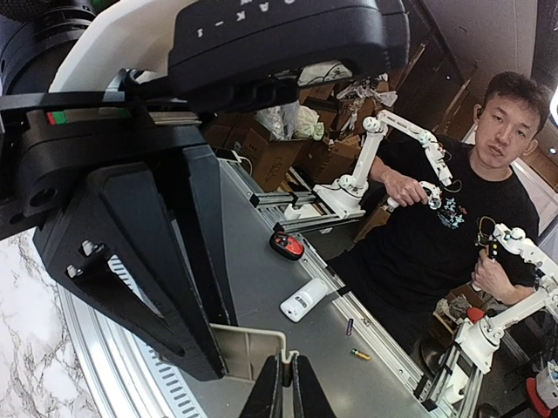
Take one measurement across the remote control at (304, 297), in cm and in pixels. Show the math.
Actual size ≈ 4.5 cm
Edge pixels: (297, 290), (313, 307)
Apparent size = √((313 - 297)² + (307 - 290)²) = 23 px
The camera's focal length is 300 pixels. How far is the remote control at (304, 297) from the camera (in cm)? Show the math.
Depth = focal length × actual size / apparent size = 300 × 4.5 / 23 = 58.7 cm
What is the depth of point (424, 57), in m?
3.50
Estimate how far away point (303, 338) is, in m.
0.51
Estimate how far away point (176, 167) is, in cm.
9.7
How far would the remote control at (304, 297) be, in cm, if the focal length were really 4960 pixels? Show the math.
Depth = focal length × actual size / apparent size = 4960 × 4.5 / 23 = 970.4 cm
